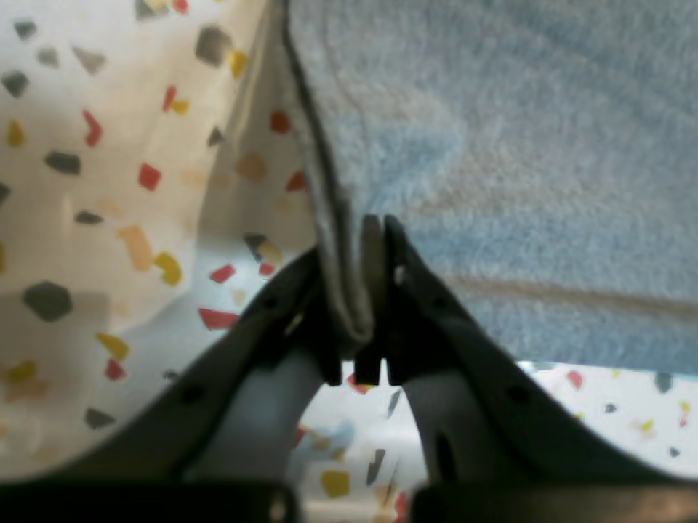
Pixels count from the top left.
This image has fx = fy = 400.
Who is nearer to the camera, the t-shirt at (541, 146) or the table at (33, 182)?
table
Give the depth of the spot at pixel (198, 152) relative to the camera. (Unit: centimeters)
15.0
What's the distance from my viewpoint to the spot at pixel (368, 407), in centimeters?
17.6
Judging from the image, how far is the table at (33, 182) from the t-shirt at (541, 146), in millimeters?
192
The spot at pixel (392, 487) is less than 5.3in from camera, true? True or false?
False
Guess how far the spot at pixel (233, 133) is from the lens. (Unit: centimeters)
15.2
